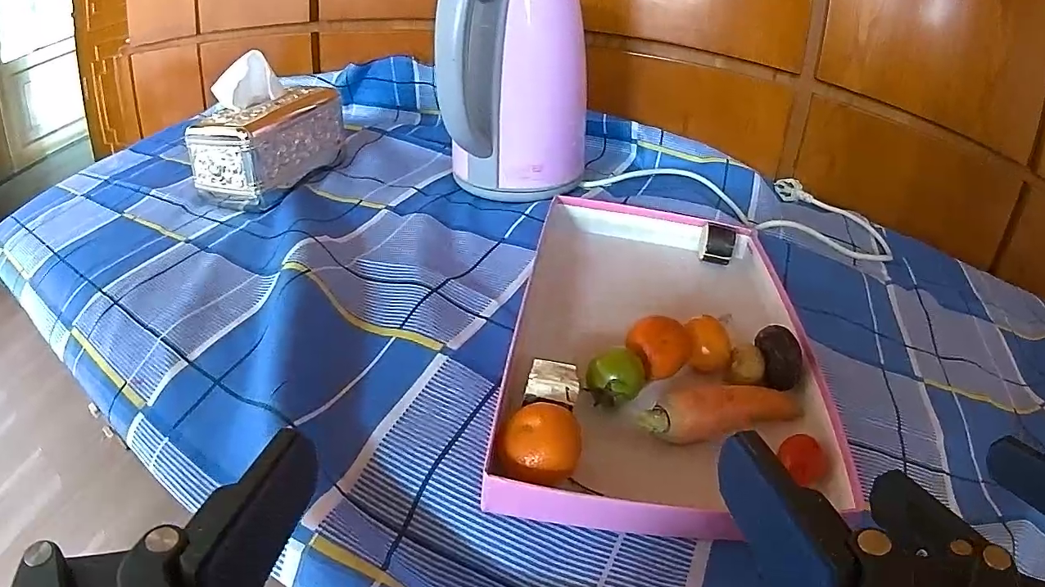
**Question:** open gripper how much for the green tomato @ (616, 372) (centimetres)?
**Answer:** 3.2 cm

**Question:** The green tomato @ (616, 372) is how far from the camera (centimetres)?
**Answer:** 26.4 cm

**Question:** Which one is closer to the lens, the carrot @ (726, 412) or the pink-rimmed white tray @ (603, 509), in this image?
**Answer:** The pink-rimmed white tray

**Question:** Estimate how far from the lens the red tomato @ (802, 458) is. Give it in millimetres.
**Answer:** 223 mm

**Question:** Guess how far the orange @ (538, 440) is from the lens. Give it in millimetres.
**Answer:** 216 mm

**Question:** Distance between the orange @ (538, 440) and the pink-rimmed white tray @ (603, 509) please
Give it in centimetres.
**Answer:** 4.2 cm

